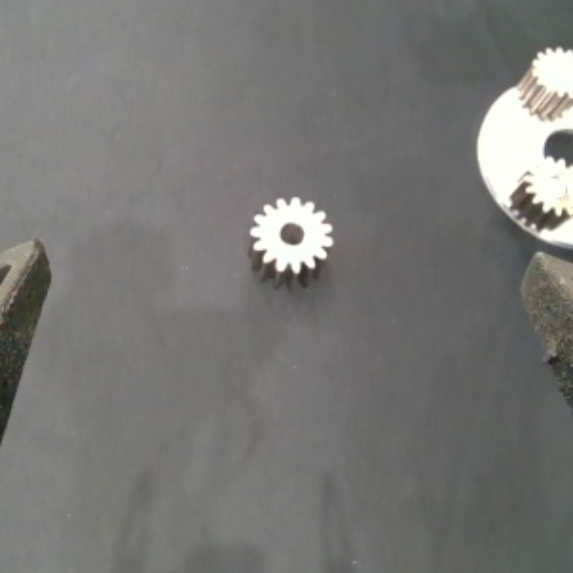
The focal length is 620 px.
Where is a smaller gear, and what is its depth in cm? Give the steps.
Location: (293, 232)
Edges: (292, 200), (292, 281)
Size in pixels = 281 - 200 = 81 px
Real size ~ 5.2 cm
Distance from the camera = focal length * real size / size in pixels = 620 * 5.2 / 81 = 39.8 cm
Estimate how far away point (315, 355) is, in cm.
38.4
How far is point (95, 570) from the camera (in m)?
0.336
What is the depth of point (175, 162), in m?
0.428
